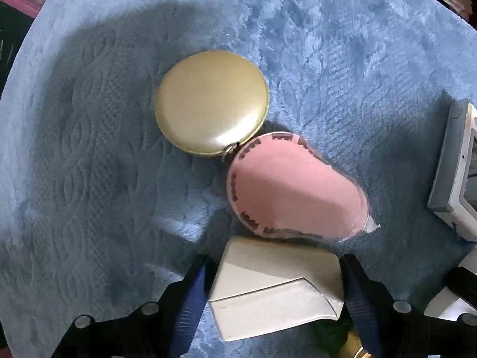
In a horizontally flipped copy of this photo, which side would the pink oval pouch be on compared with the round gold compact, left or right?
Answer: Left
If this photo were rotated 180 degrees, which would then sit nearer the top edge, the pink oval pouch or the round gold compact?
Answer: The pink oval pouch
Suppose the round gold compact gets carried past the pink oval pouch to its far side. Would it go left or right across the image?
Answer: Right
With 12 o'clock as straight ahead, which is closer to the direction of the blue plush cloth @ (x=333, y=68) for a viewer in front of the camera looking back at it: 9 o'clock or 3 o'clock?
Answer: 9 o'clock
